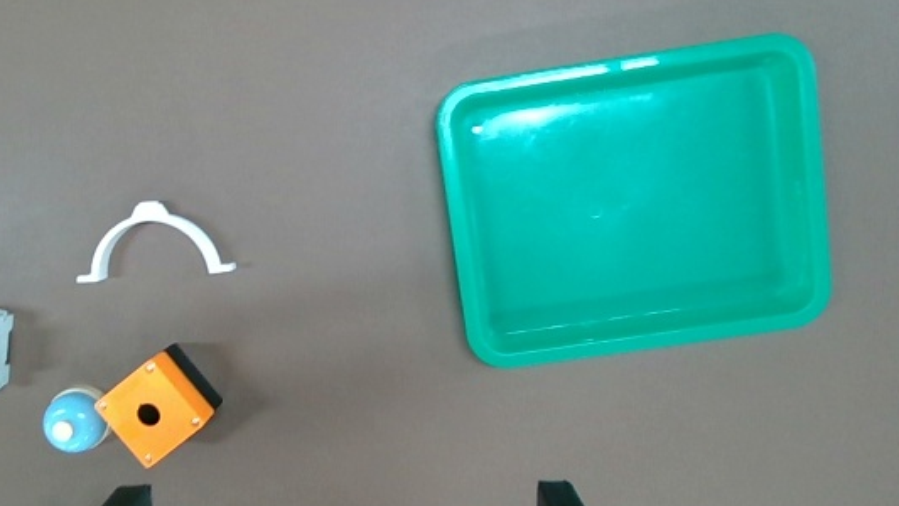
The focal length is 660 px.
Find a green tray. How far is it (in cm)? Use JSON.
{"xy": [638, 204], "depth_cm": 61.0}
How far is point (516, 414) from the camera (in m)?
0.64
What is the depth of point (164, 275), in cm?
63.9
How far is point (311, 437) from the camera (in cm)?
65.3
